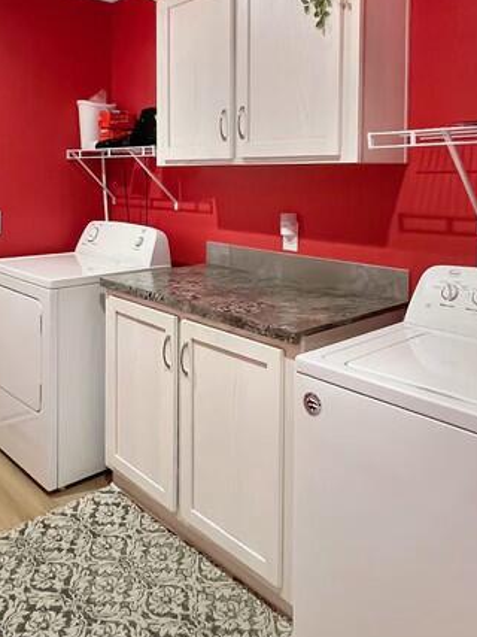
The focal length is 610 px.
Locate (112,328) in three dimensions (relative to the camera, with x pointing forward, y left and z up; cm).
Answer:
(244, 51, -4)

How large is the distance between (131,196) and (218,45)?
124cm

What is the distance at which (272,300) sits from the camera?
2.10 meters

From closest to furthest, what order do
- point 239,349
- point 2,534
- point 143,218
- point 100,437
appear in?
1. point 239,349
2. point 2,534
3. point 100,437
4. point 143,218

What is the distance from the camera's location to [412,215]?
2076 millimetres

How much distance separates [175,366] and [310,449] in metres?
0.79

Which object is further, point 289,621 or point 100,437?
point 100,437

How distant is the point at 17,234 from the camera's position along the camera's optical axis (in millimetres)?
3098

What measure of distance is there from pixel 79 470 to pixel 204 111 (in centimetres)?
160

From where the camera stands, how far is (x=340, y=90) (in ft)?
6.17

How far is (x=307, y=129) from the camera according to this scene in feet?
6.54

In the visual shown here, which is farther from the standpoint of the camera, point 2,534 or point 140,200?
point 140,200

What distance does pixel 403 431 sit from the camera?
1.27 metres

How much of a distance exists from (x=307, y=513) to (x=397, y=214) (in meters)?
1.10

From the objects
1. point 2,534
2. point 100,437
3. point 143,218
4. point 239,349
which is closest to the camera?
point 239,349

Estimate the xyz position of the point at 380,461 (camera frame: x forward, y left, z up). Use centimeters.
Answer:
(131, -29, -30)

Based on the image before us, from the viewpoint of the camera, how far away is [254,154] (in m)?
2.18

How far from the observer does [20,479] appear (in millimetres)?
2695

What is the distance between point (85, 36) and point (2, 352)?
1774mm

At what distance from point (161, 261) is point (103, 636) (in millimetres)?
1563

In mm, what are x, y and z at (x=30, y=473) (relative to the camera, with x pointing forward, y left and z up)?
(2679, 916, -679)

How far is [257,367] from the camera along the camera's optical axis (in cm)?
184

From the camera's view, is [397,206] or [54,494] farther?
[54,494]
